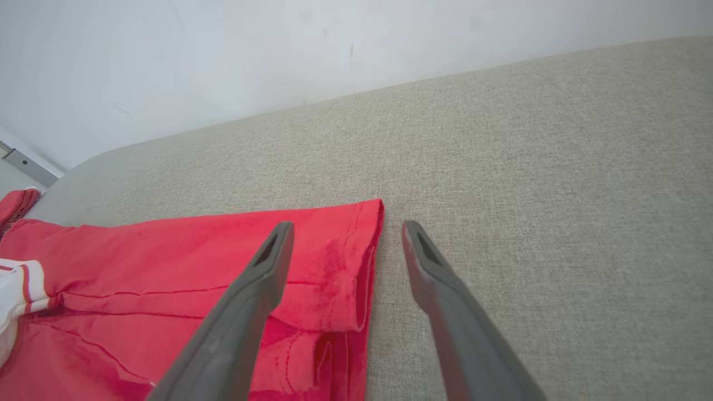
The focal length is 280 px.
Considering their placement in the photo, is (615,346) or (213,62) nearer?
(615,346)

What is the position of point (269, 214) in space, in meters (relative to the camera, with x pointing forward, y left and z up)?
(0.208, 0.065, 0.007)

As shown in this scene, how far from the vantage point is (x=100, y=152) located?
670 millimetres

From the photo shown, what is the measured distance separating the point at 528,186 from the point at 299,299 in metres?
0.148

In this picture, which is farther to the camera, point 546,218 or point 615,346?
point 546,218

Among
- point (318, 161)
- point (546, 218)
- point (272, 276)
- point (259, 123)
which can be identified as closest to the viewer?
point (272, 276)

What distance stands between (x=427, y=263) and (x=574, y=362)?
0.262 feet

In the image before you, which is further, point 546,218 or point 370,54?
point 370,54

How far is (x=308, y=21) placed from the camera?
0.386 metres

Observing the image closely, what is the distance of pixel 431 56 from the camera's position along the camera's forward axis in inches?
15.40

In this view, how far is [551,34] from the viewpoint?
343 mm

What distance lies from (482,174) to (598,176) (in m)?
0.062

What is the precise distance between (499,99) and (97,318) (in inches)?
14.09

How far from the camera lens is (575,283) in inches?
4.79

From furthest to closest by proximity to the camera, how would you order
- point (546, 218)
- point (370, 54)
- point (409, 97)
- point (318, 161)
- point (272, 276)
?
point (370, 54)
point (409, 97)
point (318, 161)
point (546, 218)
point (272, 276)

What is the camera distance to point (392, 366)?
0.127m

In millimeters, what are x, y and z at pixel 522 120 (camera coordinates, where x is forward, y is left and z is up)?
(203, -125, 77)

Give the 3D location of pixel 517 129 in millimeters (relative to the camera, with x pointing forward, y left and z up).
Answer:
(198, -118, 68)

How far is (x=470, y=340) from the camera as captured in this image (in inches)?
2.40

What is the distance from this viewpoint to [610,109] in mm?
179

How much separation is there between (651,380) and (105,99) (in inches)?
32.69

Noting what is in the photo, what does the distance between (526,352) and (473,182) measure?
0.336ft

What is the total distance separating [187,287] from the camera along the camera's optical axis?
0.600 feet
